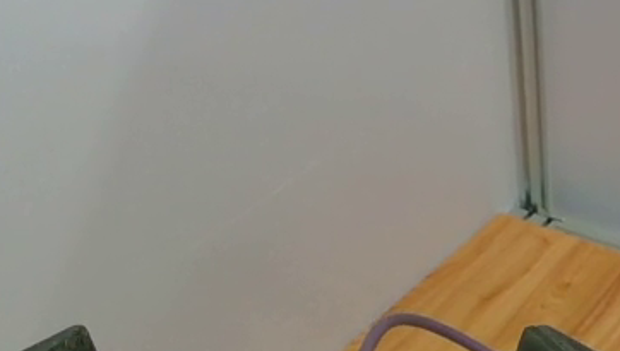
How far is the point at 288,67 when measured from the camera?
27.69 inches

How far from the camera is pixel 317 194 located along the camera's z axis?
2.528ft

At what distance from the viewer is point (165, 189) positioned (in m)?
0.642

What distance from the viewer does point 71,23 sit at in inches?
21.75

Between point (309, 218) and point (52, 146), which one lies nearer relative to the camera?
point (52, 146)

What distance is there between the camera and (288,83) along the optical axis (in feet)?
2.323

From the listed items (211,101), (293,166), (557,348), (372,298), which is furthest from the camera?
(372,298)

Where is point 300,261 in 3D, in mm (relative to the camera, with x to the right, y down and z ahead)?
(-10, 91, 776)

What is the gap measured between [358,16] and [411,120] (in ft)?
0.494

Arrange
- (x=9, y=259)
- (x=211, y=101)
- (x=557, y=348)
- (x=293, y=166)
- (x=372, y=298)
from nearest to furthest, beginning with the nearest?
(x=557, y=348) < (x=9, y=259) < (x=211, y=101) < (x=293, y=166) < (x=372, y=298)

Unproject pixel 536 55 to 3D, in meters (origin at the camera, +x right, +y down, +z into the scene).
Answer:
(0.282, -0.148, 0.936)

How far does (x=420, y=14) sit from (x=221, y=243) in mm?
330

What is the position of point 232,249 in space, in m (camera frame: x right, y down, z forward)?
(-0.075, 0.071, 0.708)

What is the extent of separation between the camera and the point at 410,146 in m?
0.855

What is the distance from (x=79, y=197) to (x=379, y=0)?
0.363 metres

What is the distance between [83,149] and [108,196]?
0.046m

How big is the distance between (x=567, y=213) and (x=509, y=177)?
0.099 m

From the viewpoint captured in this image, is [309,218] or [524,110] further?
[524,110]

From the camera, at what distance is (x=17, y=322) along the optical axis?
0.569 meters

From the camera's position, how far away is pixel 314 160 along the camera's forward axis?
0.756 m

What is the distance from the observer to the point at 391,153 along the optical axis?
832 mm

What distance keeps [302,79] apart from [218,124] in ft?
0.337
